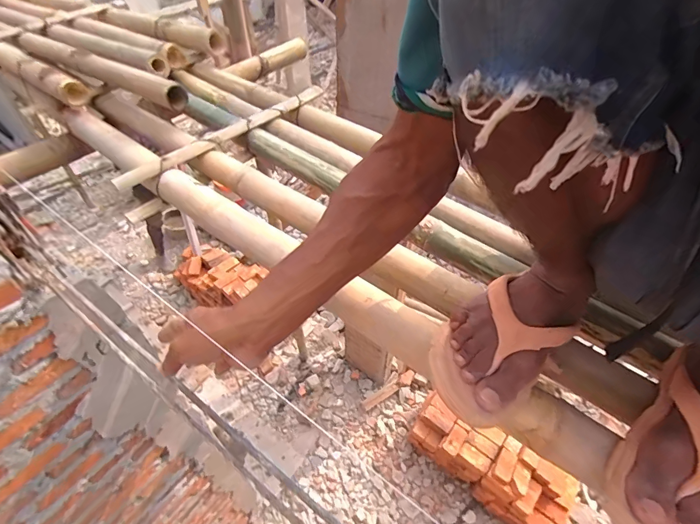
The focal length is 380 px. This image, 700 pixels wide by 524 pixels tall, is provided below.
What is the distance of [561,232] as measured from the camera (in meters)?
0.32

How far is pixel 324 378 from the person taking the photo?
8.024 feet

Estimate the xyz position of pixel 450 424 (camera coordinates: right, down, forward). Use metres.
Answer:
(0.523, 0.850, 1.974)

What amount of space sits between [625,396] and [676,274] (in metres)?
0.18

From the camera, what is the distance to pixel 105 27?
988 mm

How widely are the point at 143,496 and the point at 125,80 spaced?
3.612ft

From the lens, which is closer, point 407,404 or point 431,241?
point 431,241

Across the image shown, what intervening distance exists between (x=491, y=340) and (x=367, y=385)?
2.10 m

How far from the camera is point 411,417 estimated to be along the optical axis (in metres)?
2.29

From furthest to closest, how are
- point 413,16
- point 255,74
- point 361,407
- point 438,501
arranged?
point 361,407, point 438,501, point 255,74, point 413,16

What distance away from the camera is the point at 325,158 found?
708 millimetres

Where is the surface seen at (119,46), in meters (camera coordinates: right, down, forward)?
(-0.540, -0.505, 0.885)

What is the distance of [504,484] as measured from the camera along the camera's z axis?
69.87 inches

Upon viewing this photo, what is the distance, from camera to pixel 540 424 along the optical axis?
381 millimetres

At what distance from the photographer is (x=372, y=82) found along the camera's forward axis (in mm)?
1108

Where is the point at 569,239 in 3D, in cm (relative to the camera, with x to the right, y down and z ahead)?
(19.2, -2.0, 32.9)

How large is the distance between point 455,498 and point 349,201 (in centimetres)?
220.1

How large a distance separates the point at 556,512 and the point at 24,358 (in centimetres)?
220.9

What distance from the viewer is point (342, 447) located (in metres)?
2.17

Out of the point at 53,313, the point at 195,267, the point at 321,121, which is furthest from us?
the point at 195,267

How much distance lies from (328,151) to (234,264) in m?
2.10

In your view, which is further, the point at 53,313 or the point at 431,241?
the point at 53,313

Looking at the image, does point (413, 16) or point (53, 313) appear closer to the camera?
point (413, 16)
